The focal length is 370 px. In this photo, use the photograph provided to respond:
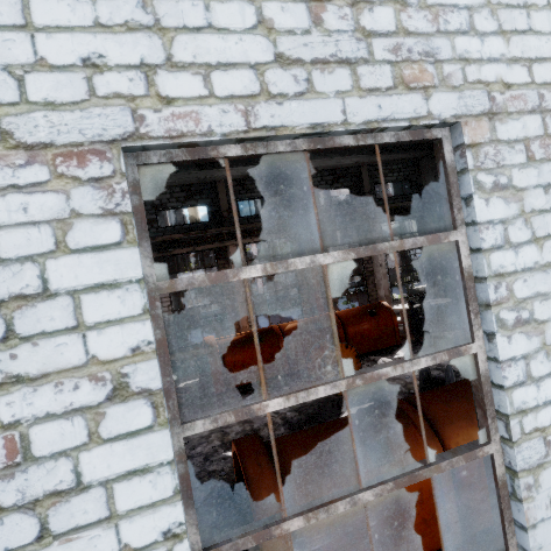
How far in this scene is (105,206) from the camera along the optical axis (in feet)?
8.24

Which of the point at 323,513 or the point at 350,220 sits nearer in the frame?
the point at 323,513

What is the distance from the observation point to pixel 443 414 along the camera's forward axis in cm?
731

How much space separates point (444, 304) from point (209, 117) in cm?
2103

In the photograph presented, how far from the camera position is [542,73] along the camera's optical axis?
3578mm

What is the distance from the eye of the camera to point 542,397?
3583 mm

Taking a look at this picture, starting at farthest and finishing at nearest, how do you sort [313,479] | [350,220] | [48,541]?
[350,220] → [313,479] → [48,541]

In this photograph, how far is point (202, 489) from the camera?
9.86 meters

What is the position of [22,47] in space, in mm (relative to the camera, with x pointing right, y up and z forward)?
(-1651, 1495, 2357)

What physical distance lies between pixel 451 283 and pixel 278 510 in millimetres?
20682

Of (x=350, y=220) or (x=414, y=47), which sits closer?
(x=414, y=47)

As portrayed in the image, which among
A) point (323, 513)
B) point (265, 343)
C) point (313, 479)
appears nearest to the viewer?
point (323, 513)

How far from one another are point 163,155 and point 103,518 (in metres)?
2.53

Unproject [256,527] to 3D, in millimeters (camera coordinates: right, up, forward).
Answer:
(-148, -1974, 3044)

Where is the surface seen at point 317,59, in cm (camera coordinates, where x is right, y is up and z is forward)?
(34, 175, 293)

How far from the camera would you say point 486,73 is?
11.1 ft

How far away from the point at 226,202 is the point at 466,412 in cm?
1613

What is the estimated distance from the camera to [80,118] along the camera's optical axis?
96.9 inches

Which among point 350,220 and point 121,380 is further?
point 350,220

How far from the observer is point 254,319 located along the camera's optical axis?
2156 cm

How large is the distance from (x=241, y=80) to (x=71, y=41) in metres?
1.17

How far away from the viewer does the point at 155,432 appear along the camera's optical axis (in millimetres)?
2625

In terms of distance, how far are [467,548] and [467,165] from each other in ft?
22.6
